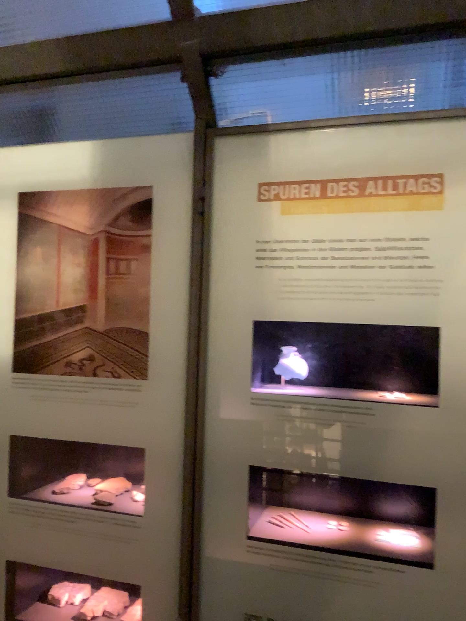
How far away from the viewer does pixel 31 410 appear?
4.09ft

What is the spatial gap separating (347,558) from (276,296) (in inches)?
21.1

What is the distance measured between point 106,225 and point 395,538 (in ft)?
3.04

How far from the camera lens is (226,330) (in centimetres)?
110

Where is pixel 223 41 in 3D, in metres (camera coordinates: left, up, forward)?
(0.02, 0.51, 1.00)

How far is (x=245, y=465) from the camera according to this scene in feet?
3.54

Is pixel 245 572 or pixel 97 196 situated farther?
pixel 97 196

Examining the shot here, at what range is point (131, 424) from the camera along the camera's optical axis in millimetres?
1169

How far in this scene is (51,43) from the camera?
3.57ft

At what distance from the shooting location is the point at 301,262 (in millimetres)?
1060

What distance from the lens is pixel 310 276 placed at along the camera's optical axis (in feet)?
3.46

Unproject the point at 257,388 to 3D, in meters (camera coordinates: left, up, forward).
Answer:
(-0.05, -0.18, 1.09)

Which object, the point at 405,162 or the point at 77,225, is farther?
the point at 77,225

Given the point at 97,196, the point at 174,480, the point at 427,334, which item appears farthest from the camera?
the point at 97,196

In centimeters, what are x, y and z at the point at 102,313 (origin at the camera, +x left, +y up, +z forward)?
(30, -2, 120)

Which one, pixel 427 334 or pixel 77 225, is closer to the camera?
pixel 427 334

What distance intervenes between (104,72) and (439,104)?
0.69m

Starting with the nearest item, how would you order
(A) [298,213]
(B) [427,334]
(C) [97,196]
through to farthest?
(B) [427,334], (A) [298,213], (C) [97,196]

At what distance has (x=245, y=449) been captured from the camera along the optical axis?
1.08 meters

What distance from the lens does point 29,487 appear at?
1.32 meters

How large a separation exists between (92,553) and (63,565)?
87mm

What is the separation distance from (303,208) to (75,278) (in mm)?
558

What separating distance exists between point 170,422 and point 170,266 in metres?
0.34
